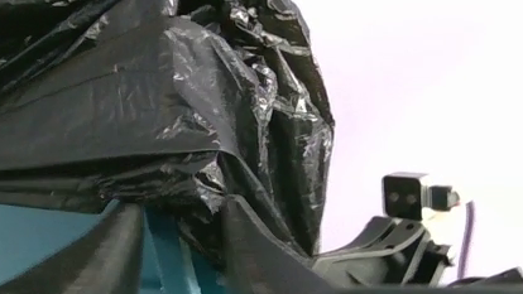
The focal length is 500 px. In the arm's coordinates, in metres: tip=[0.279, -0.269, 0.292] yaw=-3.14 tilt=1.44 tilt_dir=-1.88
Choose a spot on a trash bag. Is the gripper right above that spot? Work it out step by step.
Trash bag: at (120, 54)
Where the gripper would land: (182, 205)
Gap right in the picture: about -0.019 m
Gap up in the picture: about 0.045 m
Picture right, in the arm's axes = (cos(yaw), sin(yaw)) = (cos(-3.14), sin(-3.14)) = (-1.000, -0.002)
Picture up, in the arm's axes = (-sin(yaw), cos(yaw)) = (0.002, -1.000)
Move = gap right * picture right + gap up * picture up = -0.019 * (-1.000, -0.002) + 0.045 * (0.002, -1.000) = (0.019, -0.045) m
Goal = tip + move = (0.279, -0.269) + (0.019, -0.045) = (0.298, -0.314) m
Distance to move = sqrt(0.019^2 + (-0.045)^2) = 0.049 m
Lined up (within 0.02 m)? 0.049 >= 0.02, so no
